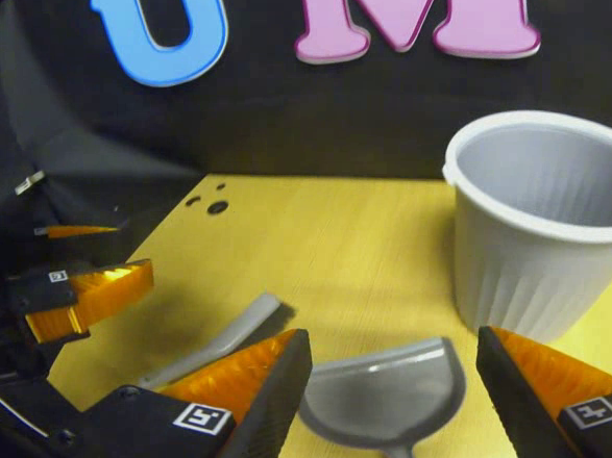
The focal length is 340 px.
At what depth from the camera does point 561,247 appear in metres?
0.18

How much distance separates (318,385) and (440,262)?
267 mm

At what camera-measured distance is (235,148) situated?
708 mm

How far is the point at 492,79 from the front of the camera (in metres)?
0.37

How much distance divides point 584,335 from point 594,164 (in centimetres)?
24.4

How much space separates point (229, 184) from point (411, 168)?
1.578 ft

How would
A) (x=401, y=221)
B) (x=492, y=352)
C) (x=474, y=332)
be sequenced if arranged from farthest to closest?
(x=401, y=221), (x=474, y=332), (x=492, y=352)

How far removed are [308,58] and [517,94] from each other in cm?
32.8

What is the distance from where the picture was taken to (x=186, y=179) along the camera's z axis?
88.7cm

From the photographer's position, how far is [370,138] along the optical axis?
1.868 feet

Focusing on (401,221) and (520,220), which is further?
(401,221)

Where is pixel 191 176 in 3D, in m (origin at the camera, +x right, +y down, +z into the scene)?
(-0.324, -0.154, 0.878)

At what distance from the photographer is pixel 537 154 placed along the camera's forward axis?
321 millimetres

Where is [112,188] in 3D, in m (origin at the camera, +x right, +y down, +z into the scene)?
(-0.646, -0.122, 0.952)

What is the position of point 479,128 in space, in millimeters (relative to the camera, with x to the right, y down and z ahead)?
(181, -121, 304)

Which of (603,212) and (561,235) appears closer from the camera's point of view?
(561,235)

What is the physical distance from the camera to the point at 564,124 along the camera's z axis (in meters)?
0.29

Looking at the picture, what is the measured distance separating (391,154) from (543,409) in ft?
1.88

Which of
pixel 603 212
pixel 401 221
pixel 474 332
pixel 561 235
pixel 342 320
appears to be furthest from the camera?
pixel 401 221

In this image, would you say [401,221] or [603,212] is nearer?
[603,212]

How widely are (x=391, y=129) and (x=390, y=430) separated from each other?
513 millimetres

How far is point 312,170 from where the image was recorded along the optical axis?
2.365ft

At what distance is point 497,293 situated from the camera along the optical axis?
266 mm
